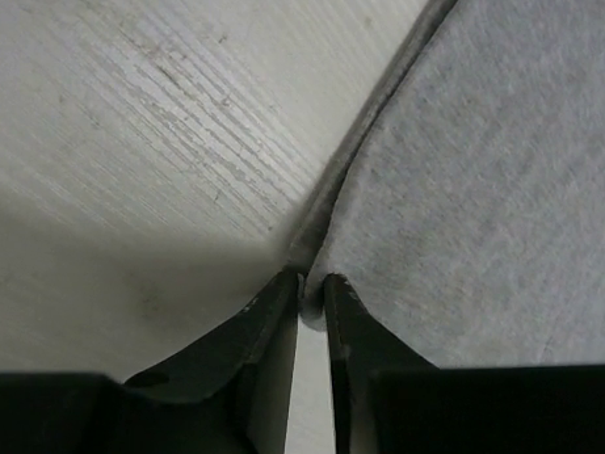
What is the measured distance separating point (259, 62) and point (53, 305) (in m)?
0.076

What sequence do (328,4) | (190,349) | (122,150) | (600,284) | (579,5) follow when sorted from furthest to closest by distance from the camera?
(600,284), (579,5), (328,4), (122,150), (190,349)

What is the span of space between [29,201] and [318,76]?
0.079 meters

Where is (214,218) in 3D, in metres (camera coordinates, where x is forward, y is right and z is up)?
(0.135, -0.023, 0.002)

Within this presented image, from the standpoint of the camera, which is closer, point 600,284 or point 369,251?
point 369,251

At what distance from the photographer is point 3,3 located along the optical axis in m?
0.097

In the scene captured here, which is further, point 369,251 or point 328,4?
point 369,251

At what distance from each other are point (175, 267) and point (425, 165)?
89 mm

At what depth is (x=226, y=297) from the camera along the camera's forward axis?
0.473 feet

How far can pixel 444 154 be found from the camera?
0.176 meters

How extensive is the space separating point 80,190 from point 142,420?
84mm

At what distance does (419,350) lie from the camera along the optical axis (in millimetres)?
195

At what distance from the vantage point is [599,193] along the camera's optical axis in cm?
25.5

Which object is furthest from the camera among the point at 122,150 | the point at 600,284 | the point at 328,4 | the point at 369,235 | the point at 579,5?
the point at 600,284

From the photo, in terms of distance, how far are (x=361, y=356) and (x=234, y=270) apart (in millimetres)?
67

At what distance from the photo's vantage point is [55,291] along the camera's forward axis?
117mm

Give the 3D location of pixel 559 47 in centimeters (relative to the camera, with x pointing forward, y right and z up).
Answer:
(19.8, 10.3, 7.1)

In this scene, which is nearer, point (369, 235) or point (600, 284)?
point (369, 235)

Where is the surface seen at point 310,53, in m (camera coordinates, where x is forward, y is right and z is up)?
(0.139, 0.002, 0.047)

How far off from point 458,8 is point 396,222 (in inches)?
2.80

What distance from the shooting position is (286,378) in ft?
0.432

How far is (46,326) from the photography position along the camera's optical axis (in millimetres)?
118

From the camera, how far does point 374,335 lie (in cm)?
9.4
